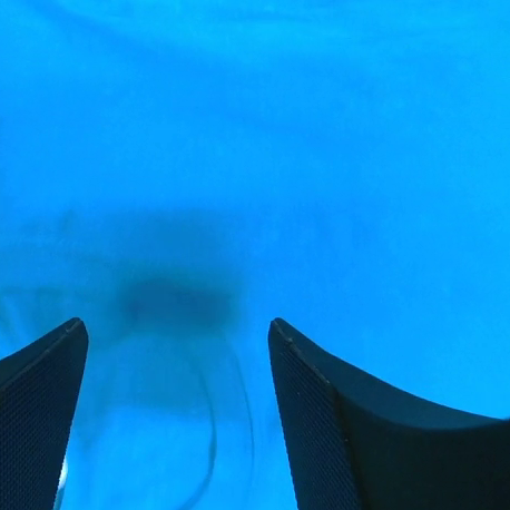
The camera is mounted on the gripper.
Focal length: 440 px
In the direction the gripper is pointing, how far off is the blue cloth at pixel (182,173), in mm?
49
